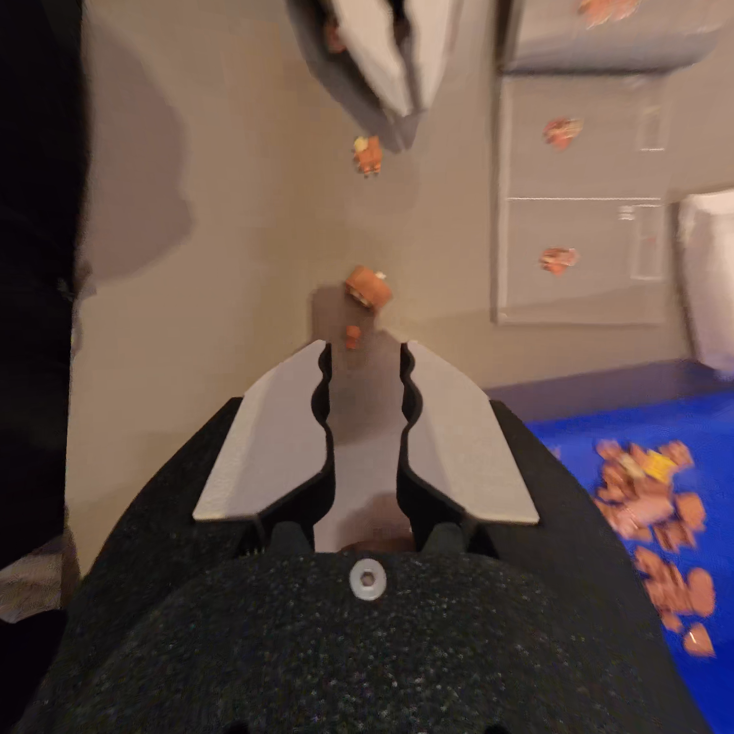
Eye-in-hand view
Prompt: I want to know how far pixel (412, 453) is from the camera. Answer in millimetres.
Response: I'd estimate 76 millimetres.

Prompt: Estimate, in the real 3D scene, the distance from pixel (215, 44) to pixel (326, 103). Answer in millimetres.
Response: ~96 millimetres

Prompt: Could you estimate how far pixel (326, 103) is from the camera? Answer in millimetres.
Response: 234 millimetres.

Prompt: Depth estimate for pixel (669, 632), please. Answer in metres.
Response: The camera is 0.23 metres from pixel (669, 632).

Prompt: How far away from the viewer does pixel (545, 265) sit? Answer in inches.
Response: Pixel (545, 265) sits about 9 inches away.

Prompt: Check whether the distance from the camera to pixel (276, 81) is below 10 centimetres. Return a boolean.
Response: False

